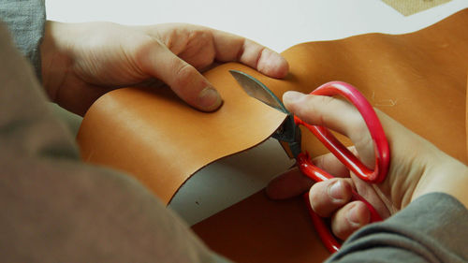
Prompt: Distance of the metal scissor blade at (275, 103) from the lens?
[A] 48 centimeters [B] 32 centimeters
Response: [A]

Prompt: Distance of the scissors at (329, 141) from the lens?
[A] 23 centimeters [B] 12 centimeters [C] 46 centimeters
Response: [C]

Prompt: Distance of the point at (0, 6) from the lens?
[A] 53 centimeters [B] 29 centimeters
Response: [A]

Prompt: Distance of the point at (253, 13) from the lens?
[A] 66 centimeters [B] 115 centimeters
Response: [A]

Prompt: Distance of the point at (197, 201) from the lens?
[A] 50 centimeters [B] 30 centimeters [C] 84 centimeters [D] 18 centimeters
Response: [A]

